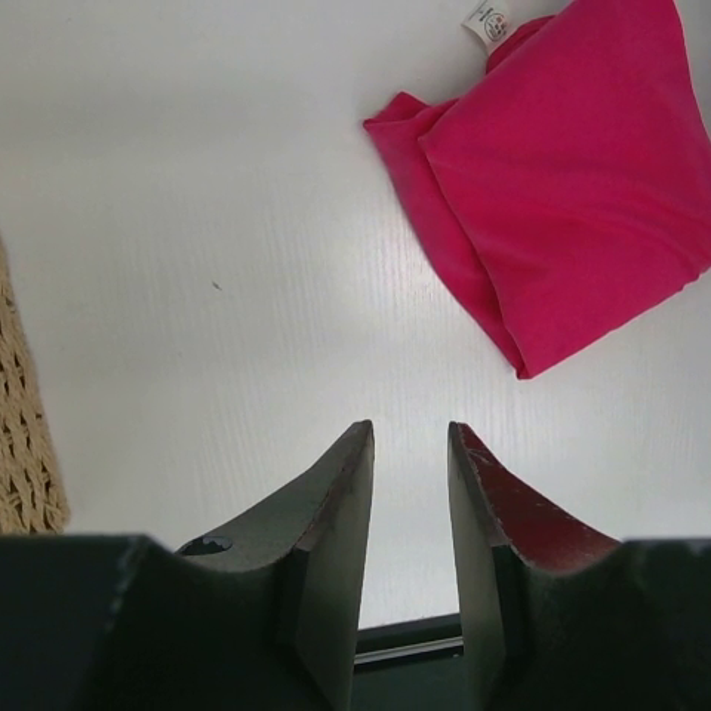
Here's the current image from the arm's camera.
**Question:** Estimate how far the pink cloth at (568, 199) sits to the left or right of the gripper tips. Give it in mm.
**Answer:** 91 millimeters right.

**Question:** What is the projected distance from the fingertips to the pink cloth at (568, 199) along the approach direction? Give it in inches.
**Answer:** 8.2 inches.

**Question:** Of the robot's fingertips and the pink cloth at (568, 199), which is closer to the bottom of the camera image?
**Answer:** The robot's fingertips.

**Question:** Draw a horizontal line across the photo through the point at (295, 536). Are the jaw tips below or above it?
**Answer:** Above.

